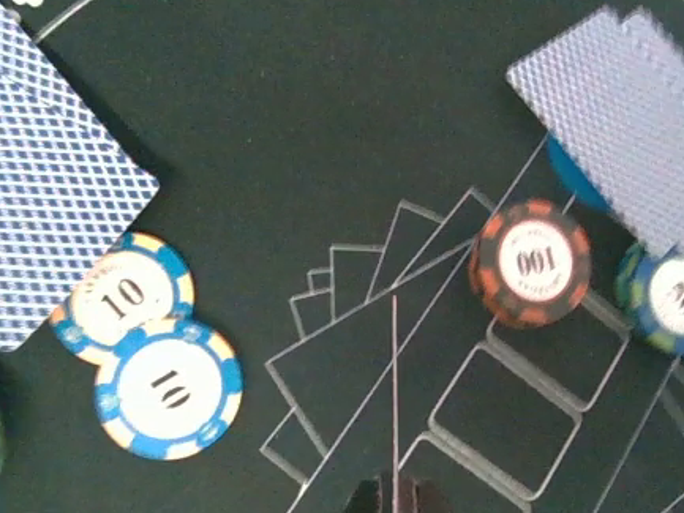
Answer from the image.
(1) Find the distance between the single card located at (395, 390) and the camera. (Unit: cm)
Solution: 19.5 cm.
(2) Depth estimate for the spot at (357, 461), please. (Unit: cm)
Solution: 18.7 cm.
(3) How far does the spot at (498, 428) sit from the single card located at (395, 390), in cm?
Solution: 3.7 cm.
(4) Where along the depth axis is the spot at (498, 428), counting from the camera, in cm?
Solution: 19.8 cm.
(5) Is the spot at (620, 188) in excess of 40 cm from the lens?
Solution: No.
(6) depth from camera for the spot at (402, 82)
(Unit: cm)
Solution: 22.0 cm.
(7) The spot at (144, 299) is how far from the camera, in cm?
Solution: 18.4 cm.
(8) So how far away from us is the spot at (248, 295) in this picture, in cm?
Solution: 19.3 cm.
